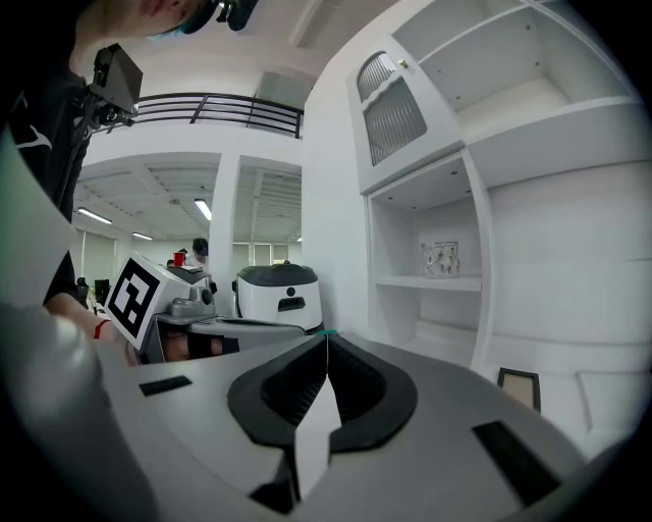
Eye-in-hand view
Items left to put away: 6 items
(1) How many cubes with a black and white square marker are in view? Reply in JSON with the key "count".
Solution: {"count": 1}
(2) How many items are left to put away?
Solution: There are 6 items left to put away.
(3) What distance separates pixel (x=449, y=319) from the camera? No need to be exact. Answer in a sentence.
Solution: The camera is 0.42 m from pixel (x=449, y=319).
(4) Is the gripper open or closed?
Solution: The gripper is closed, with its fingers meeting in the middle.
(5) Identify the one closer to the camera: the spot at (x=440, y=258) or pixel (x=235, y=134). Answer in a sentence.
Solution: The spot at (x=440, y=258) is nearer the lens.
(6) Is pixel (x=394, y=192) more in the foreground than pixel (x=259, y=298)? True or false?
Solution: True.
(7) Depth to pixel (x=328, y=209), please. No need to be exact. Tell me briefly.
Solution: Roughly 1.16 m from the viewpoint.
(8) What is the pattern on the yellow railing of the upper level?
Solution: The railing is black, with plain horizontal bars.
